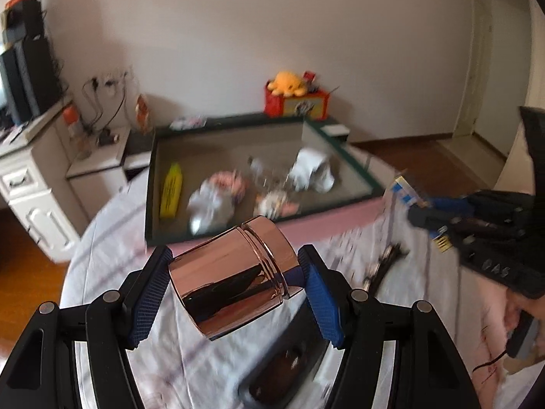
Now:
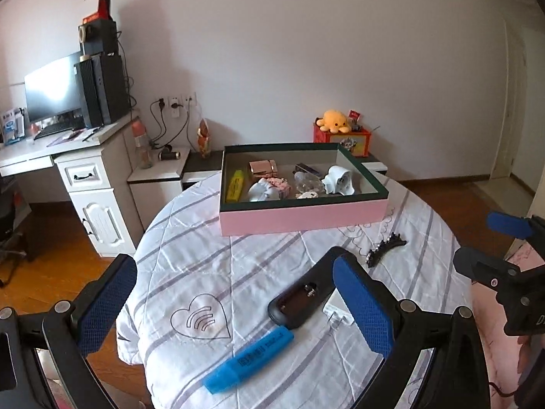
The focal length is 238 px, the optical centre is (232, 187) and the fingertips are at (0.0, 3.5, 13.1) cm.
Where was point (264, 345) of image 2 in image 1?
out of view
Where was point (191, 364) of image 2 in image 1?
out of view
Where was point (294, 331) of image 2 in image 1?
out of view
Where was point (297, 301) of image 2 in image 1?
[277, 377]
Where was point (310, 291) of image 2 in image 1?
[294, 360]
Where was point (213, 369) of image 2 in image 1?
out of view
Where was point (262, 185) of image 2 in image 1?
[206, 194]
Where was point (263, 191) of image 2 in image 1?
[208, 203]
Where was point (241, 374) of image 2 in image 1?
out of view
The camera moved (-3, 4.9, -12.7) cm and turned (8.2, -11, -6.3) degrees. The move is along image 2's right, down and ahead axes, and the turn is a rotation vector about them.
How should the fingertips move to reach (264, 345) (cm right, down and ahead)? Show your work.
Same point in image 1: out of view, so can't triangulate
Depth by eye ≈ 19.3 cm
Right of the camera ≈ 3.1 cm
Down from the camera ≈ 15.4 cm
Offset = (right, down, depth) - fingertips = (3.1, 15.4, 19.3) - (0.0, 3.5, 13.1) = (3.1, 11.9, 6.2) cm
Would closing now pinch that exact spot? no
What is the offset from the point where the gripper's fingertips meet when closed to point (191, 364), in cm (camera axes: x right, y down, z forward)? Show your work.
Same point in image 1: out of view, so can't triangulate
Depth by eye ≈ 18.8 cm
Right of the camera ≈ -4.1 cm
Down from the camera ≈ 17.8 cm
Offset = (right, down, depth) - fingertips = (-4.1, 17.8, 18.8) - (0.0, 3.5, 13.1) = (-4.1, 14.3, 5.7) cm
Would closing now pinch that exact spot? no
